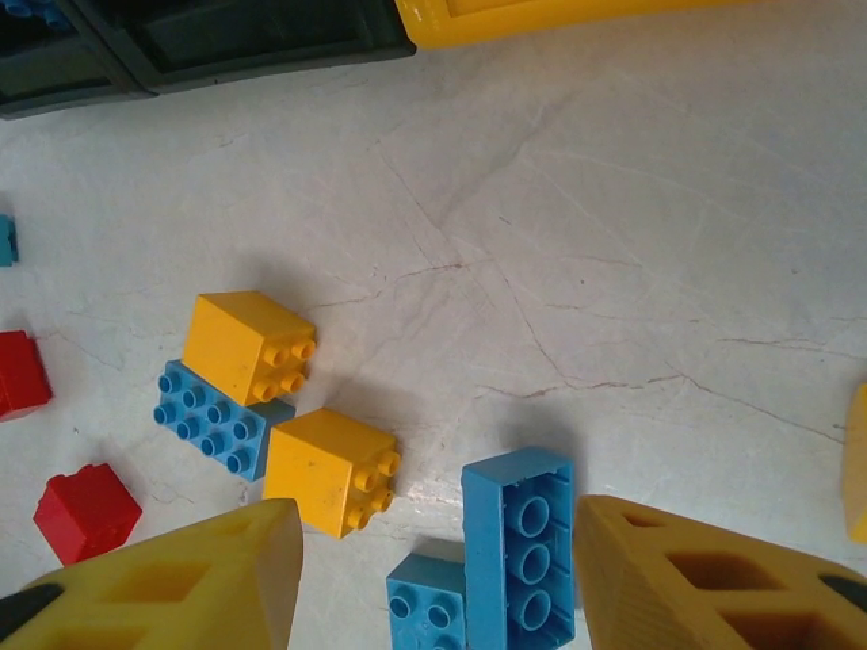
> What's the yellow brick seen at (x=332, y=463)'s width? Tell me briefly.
It measures about 0.051 metres.
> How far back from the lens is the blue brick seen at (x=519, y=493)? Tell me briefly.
0.169 metres from the camera.
